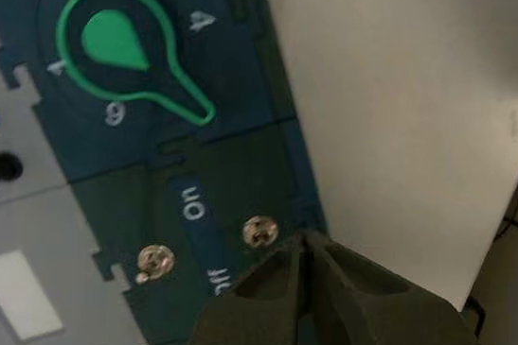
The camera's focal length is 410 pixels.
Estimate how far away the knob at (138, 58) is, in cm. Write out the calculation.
True size ≈ 4.0 cm
Opposite edges: (80, 87), (176, 41)
Size in the image = sqrt((176 - 80)^2 + (87 - 41)^2) = 106 px
Depth = focal length * true size / size in the image = 410 * 4.0 / 106 = 15.5 cm
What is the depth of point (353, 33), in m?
0.260
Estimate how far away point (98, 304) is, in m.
0.212
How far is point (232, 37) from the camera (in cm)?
17.2
